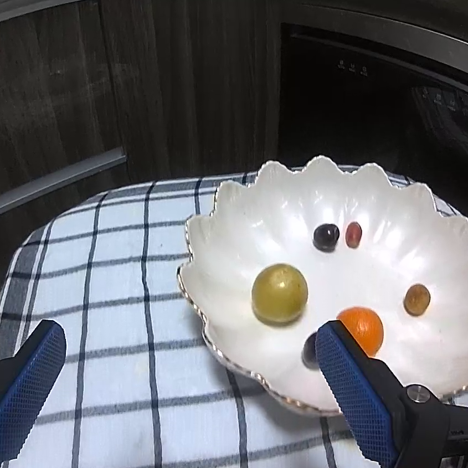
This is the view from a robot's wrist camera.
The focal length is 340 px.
Q1. Going by the photo, to move the dark round fruit at pixel (325, 240) to where the checked cloth at pixel (143, 415) is, would you go right or left?
A1. Left.

Q2. The scalloped white dish at pixel (260, 225) is fixed in place; which horizontal direction should the checked cloth at pixel (143, 415) be shifted to reach it?
A2. Right.

Q3. which way does the dark round fruit at pixel (325, 240) move in the image to get to the checked cloth at pixel (143, 415), up or down?
A3. Down.

Q4. With respect to the scalloped white dish at pixel (260, 225), where is the checked cloth at pixel (143, 415) in depth from the camera: farther or closer?
A4. Closer.

Q5. Moving the checked cloth at pixel (143, 415) toward the yellow-green fruit at pixel (278, 287): is that a move to the left or to the right in this view?
A5. Right.

Q6. Determine whether the checked cloth at pixel (143, 415) is down or up from the yellow-green fruit at pixel (278, 287) in the image.
A6. Down.

Q7. Robot gripper fingers open to 70 mm: is the yellow-green fruit at pixel (278, 287) narrow enough to fit between them? (Y/N)
A7. Y.

